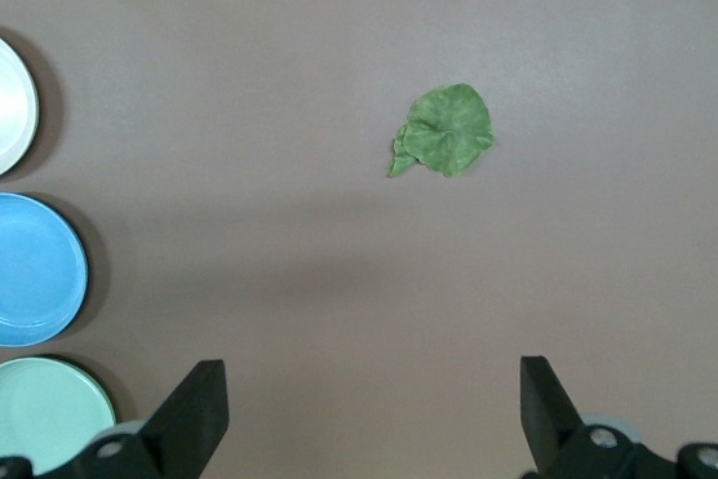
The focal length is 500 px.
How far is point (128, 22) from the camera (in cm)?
60.5
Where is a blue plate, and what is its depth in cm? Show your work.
Pixel: (39, 261)
Edge pixels: (40, 202), (40, 341)
Size in pixels = 341 - 202 = 139 px
Real size ~ 18.1 cm
Distance from the camera = focal length * real size / size in pixels = 500 * 18.1 / 139 = 65.1 cm
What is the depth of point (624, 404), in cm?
65.2
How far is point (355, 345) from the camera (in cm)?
64.9
